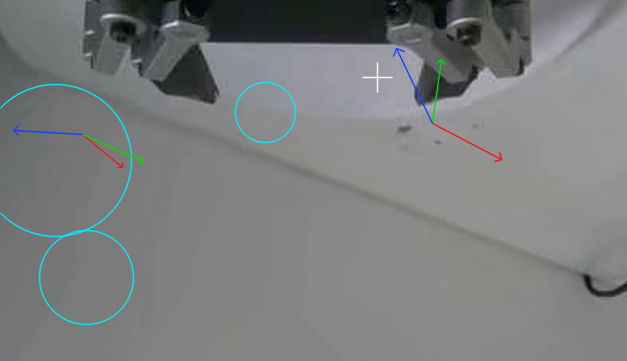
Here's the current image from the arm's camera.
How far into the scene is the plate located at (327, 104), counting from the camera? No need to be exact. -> 36 cm
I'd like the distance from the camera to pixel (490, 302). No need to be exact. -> 55 cm
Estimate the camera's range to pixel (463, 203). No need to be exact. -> 51 cm
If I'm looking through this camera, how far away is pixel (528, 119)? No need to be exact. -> 35 cm
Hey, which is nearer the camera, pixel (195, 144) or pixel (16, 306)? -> Pixel (16, 306)
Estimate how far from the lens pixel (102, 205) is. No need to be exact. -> 49 cm
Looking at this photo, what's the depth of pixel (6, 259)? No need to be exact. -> 46 cm
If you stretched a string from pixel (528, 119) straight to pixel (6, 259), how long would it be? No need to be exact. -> 44 cm
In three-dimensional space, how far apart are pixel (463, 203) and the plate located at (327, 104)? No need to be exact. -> 22 cm
